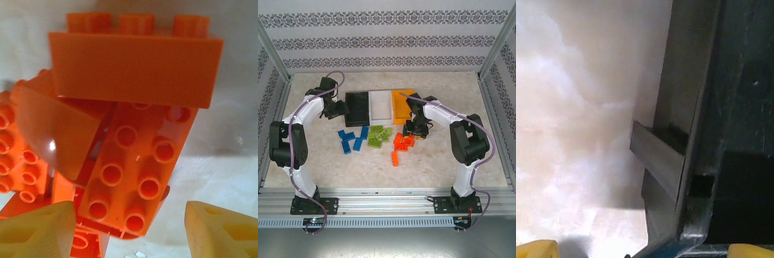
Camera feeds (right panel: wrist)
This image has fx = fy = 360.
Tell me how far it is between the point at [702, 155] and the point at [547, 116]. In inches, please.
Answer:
3.5 in
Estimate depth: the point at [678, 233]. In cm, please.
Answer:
10.5 cm
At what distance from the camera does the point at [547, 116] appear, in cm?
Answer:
16.5 cm
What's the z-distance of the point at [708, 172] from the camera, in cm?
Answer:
10.2 cm
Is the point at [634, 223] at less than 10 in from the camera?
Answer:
Yes
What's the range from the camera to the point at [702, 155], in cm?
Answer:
10.2 cm
